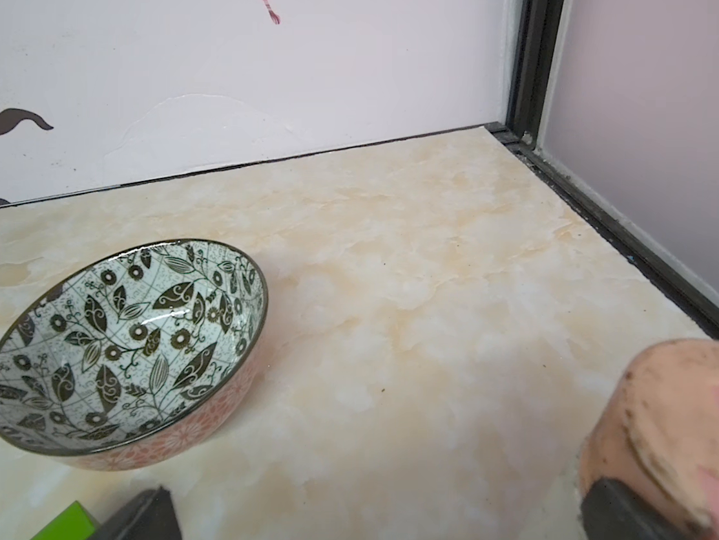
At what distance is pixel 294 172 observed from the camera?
44.5cm

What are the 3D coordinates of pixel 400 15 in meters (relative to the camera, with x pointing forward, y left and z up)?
(0.453, -0.045, 0.250)

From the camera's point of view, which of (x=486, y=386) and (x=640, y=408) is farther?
(x=486, y=386)

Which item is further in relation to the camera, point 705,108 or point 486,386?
point 705,108

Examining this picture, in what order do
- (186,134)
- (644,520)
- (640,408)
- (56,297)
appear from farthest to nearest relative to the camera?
1. (186,134)
2. (56,297)
3. (640,408)
4. (644,520)

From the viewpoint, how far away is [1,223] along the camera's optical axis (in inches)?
15.71

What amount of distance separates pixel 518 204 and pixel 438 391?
205mm

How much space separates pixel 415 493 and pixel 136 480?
0.133 meters

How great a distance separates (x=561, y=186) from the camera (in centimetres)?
45.4

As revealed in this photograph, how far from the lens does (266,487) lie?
20.9cm

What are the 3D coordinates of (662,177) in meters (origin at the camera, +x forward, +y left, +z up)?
(0.355, -0.259, 0.074)

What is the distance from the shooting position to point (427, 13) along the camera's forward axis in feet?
1.501

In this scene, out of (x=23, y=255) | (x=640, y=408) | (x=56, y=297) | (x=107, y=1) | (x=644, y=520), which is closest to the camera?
(x=644, y=520)

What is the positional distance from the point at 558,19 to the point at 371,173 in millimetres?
249

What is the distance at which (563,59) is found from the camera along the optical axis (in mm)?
455

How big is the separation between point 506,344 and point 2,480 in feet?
0.890

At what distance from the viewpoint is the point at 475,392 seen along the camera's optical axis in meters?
0.239

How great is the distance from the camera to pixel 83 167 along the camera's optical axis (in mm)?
456

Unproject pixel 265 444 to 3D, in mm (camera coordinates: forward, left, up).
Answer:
(224, 47, -82)

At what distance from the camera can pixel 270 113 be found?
1.552 ft

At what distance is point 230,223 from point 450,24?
1.024 ft

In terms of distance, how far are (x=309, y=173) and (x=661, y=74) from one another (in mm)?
321

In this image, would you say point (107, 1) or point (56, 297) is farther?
point (107, 1)
